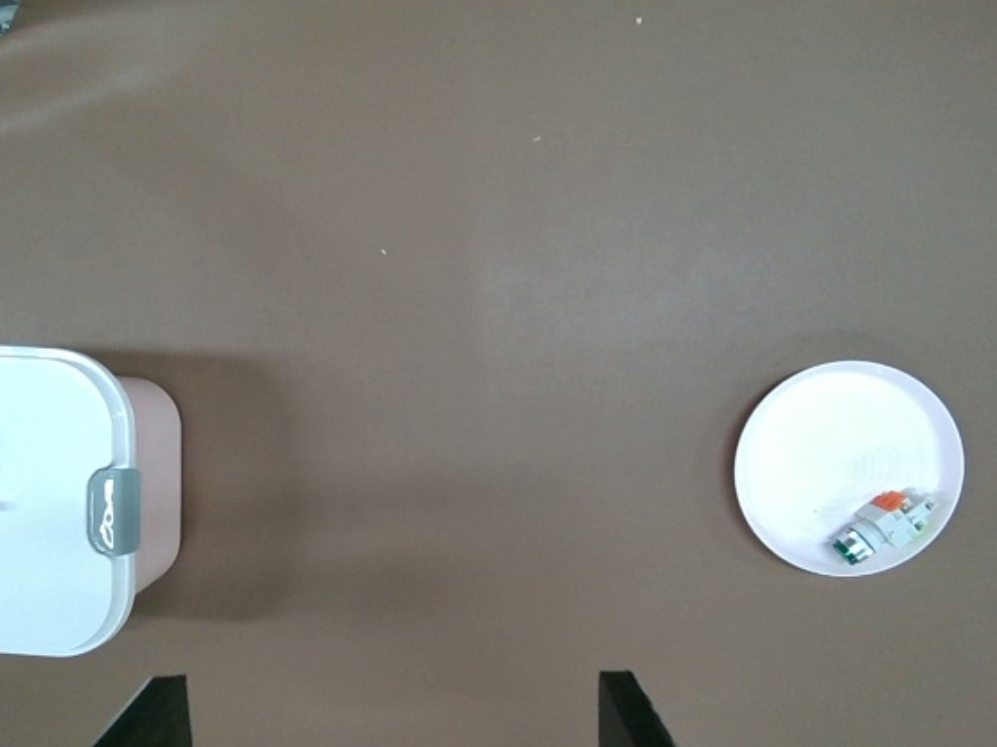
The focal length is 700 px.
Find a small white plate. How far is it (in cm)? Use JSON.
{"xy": [845, 431], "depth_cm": 59.5}
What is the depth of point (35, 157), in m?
0.663
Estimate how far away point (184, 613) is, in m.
0.683
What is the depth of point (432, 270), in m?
0.630
